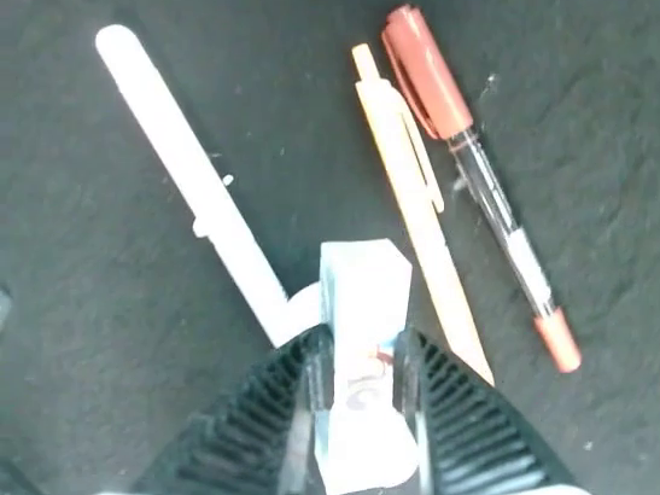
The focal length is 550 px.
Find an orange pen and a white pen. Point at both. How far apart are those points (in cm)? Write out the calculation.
Orange pen: at (416, 211), depth: about 20.0 cm
White pen: at (193, 176), depth: about 20.0 cm
Offset across the image: about 8.2 cm
Depth offset = 20.0 - 20.0 = 0.0 cm
Total distance = sqrt(offset across the image^2 + depth offset^2) = sqrt(8.2^2 + 0.0^2) = 8.2 cm
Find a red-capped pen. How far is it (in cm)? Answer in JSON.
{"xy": [483, 181], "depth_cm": 20.3}
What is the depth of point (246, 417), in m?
0.099
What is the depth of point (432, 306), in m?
0.219
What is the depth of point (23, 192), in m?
0.203
